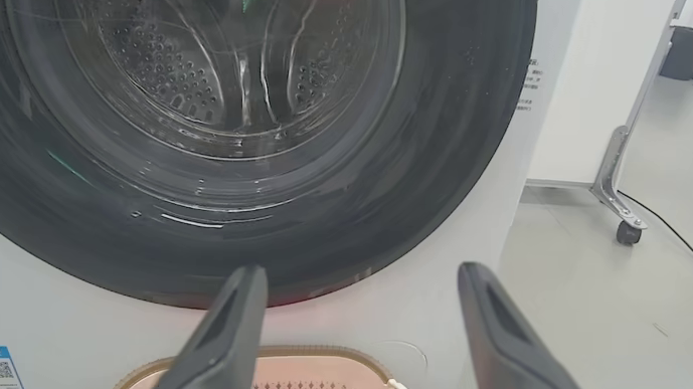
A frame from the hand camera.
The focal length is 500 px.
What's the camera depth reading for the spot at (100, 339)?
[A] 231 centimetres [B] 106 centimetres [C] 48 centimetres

[C] 48 centimetres

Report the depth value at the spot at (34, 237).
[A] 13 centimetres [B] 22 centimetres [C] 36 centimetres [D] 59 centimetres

[C] 36 centimetres

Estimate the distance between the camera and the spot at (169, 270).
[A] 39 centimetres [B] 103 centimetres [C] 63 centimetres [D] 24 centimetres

[A] 39 centimetres

